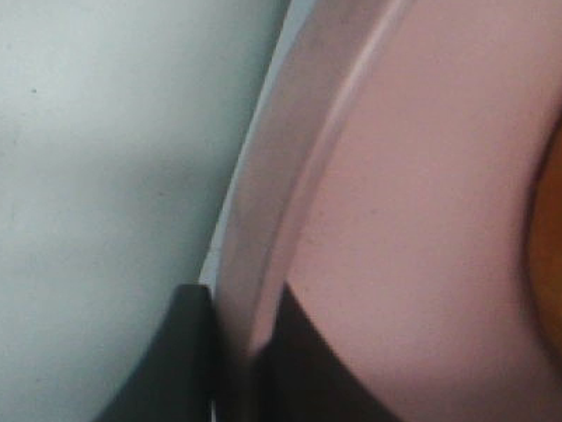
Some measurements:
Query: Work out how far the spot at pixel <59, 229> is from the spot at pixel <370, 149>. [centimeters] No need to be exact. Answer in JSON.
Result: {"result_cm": 9}
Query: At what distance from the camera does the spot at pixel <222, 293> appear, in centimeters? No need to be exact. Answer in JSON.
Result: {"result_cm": 10}
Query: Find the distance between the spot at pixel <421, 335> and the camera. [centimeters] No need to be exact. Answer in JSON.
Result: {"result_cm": 14}
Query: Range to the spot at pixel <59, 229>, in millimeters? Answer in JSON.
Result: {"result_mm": 180}
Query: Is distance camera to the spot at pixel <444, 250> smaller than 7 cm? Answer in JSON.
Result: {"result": false}
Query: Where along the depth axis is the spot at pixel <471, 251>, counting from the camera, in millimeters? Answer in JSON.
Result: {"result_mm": 146}
